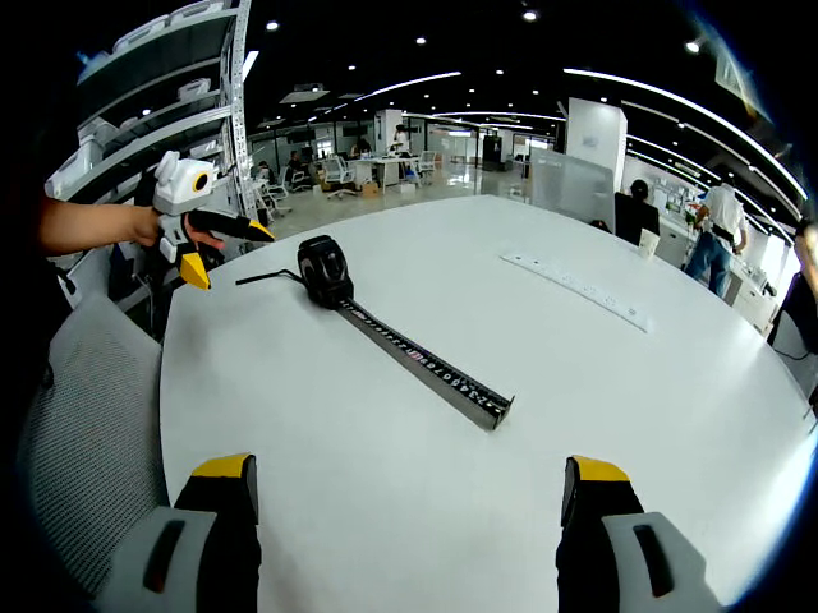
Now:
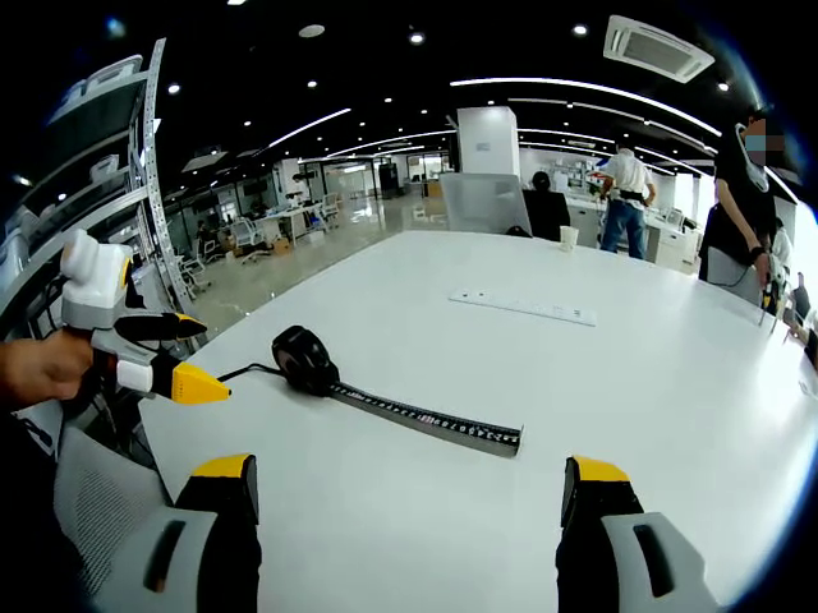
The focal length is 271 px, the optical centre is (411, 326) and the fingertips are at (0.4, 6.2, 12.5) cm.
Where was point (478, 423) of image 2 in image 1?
[466, 376]
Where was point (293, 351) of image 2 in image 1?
[312, 257]
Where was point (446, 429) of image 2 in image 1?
[430, 372]
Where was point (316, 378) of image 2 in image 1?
[328, 289]
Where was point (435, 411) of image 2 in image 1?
[426, 350]
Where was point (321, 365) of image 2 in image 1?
[336, 277]
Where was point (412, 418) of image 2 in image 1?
[401, 350]
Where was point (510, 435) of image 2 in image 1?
[496, 403]
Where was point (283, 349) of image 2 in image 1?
[305, 254]
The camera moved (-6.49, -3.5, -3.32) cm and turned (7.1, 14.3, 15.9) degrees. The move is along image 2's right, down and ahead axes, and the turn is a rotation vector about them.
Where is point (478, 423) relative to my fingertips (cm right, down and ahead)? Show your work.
Same point in image 1: (466, 376)
Lens distortion: small
With the camera's turn undone = (466, 376) rotated by (-7.1, -14.3, -15.9) degrees = (415, 402)
Parallax in x = 415 - 478 = -63 px
Pixels from centre = 415 - 411 = 4 px
Depth = (focal length * move right - pixels from centre * move ahead) / parallax = (271 * (-6.49) - 4 * (-3.32)) / (-63) = (-1758.79 - (-13.28)) / (-63) = -1745.51 / (-63) = 27.7 cm
Right of the camera ~ 7.4 cm
Down from the camera ~ 10.7 cm
Offset = (right, down, depth) - fingertips = (7.4, 10.7, 27.7) - (0.4, 6.2, 12.5) = (7.0, 4.5, 15.2) cm
If I closed now, would that point be between the fingertips? no
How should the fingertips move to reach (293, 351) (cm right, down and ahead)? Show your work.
Same point in image 1: (312, 257)
Lens distortion: small
With the camera's turn undone = (312, 257) rotated by (-7.1, -14.3, -15.9) degrees = (216, 328)
Parallax in x = 216 - 293 = -77 px
Pixels from centre = 216 - 411 = -195 px
Depth = (focal length * move right - pixels from centre * move ahead) / parallax = (271 * (-6.49) - (-195) * (-3.32)) / (-77) = (-1758.79 - 647.4) / (-77) = -2406.19 / (-77) = 31.2 cm
Right of the camera ~ -14.7 cm
Down from the camera ~ 3.2 cm
Offset = (right, down, depth) - fingertips = (-14.7, 3.2, 31.2) - (0.4, 6.2, 12.5) = (-15.1, -3.0, 18.7) cm
If I closed now, would that point be between the fingertips? no
